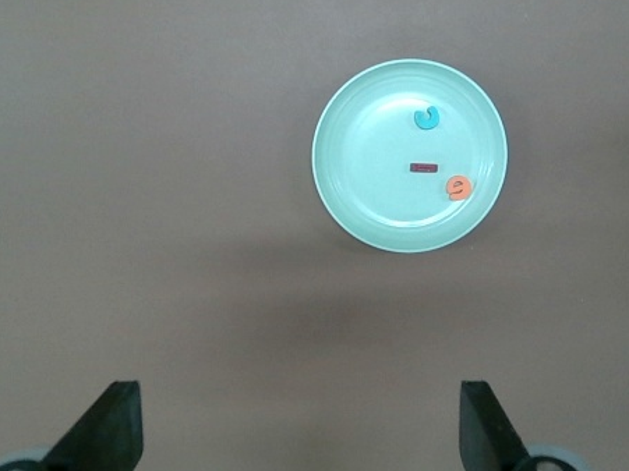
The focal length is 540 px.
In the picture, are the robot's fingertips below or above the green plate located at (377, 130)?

below

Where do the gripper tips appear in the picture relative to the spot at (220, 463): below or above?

above

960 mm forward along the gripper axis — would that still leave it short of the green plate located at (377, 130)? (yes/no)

no

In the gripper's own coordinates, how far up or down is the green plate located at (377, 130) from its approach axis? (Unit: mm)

up by 88 mm

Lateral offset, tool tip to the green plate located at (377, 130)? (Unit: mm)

right by 52 mm

